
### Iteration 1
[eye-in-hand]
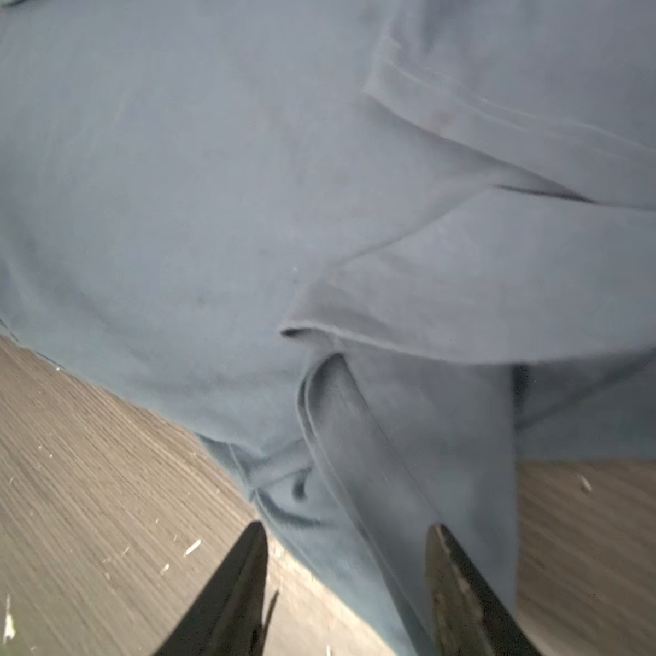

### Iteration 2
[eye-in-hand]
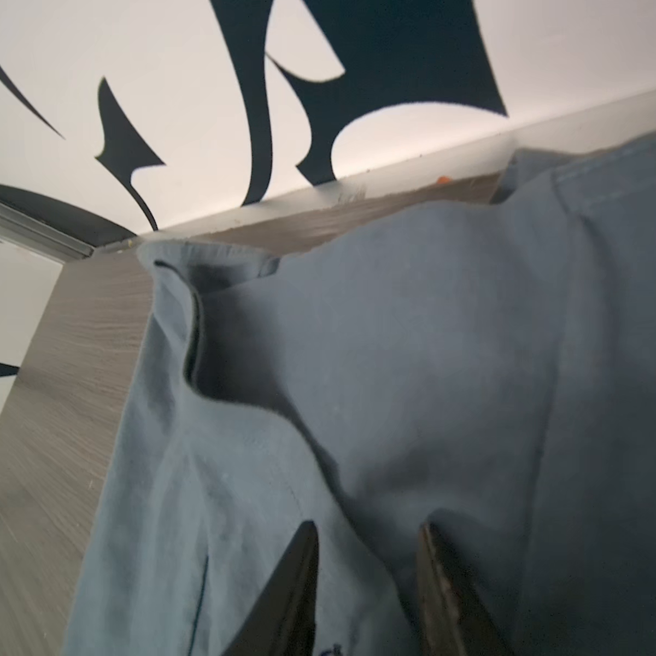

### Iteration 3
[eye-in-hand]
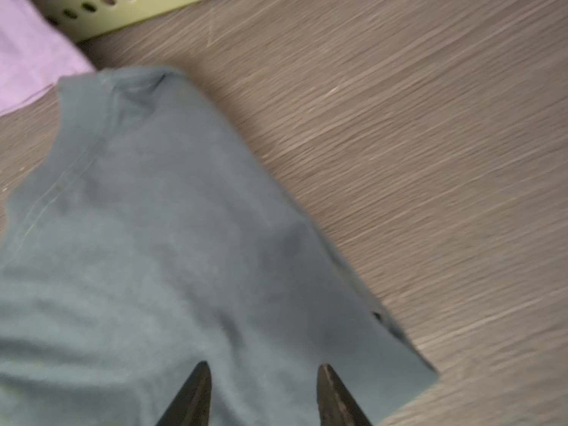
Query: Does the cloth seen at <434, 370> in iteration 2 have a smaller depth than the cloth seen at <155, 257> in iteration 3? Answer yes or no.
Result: Yes.
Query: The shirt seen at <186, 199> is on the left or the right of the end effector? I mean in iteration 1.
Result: Left.
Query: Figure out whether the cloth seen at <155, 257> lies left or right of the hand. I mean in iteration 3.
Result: Left.
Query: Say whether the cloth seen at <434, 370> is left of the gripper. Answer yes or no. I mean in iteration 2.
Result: No.
